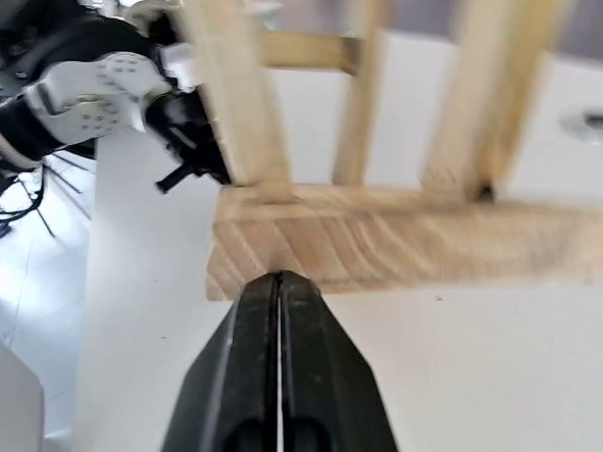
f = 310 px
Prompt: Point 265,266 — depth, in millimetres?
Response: It's about 108 millimetres away.

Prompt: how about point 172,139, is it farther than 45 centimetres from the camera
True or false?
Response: false

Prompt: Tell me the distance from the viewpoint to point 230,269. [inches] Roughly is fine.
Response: I'd estimate 4 inches.

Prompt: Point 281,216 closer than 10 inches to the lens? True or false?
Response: true

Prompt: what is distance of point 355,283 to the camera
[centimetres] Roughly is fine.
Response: Looks like 12 centimetres.

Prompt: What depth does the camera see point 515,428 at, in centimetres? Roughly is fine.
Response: Somewhere near 16 centimetres.

